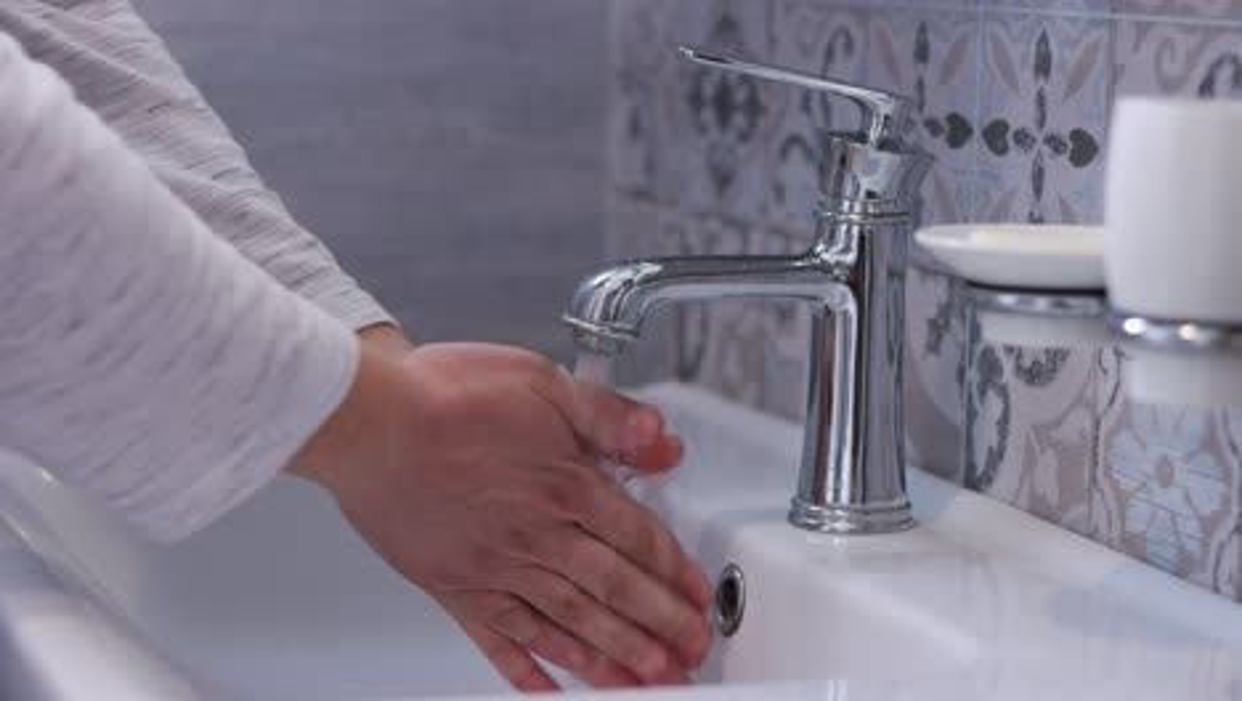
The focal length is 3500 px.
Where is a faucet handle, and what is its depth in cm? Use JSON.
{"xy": [869, 99], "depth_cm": 131.8}
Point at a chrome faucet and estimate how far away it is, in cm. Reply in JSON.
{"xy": [837, 309], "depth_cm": 136.3}
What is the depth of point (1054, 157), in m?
1.333
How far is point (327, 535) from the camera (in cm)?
154.1
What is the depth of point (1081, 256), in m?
1.097
